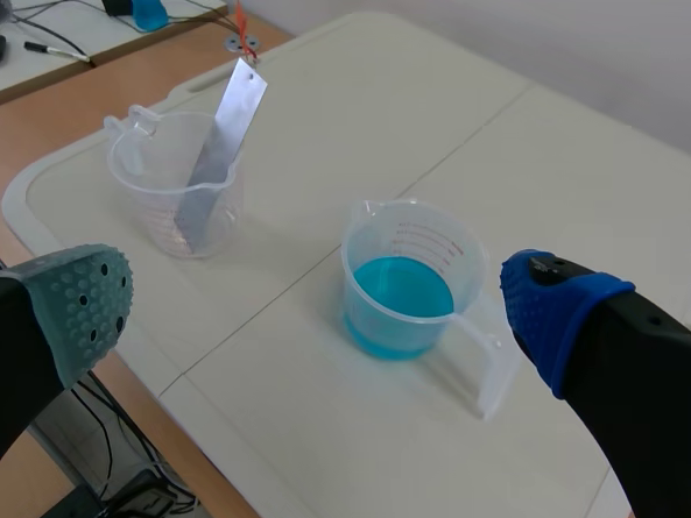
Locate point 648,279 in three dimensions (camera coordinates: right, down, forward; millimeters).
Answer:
(258, 18, 378)

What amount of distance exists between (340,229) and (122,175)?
173mm

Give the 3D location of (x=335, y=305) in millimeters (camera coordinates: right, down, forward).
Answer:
(-8, 36, 352)

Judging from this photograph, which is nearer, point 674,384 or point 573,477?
point 674,384

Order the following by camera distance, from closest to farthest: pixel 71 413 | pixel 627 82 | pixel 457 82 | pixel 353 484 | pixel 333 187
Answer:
pixel 353 484 → pixel 333 187 → pixel 457 82 → pixel 627 82 → pixel 71 413

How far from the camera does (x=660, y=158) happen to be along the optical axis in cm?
47.2

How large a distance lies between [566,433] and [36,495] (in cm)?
48.5

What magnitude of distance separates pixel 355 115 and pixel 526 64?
0.360m

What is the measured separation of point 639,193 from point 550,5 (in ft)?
1.100

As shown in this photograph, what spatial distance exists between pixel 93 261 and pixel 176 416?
9.11 inches

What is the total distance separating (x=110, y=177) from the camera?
16.55 inches

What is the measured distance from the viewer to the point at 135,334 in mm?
331

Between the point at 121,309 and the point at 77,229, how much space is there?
0.329m

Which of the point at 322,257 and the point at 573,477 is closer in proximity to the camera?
the point at 573,477

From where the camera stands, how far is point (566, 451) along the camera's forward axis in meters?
0.293

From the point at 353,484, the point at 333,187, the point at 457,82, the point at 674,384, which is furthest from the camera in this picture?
the point at 457,82

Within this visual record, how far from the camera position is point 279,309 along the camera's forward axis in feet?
1.142

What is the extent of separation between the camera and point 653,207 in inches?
16.86

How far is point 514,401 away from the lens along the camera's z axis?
1.024ft

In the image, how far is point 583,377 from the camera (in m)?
0.087

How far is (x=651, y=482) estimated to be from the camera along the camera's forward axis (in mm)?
69

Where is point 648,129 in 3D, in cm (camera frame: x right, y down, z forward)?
(42.7, -18.3, 62.1)

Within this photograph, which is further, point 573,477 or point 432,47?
point 432,47
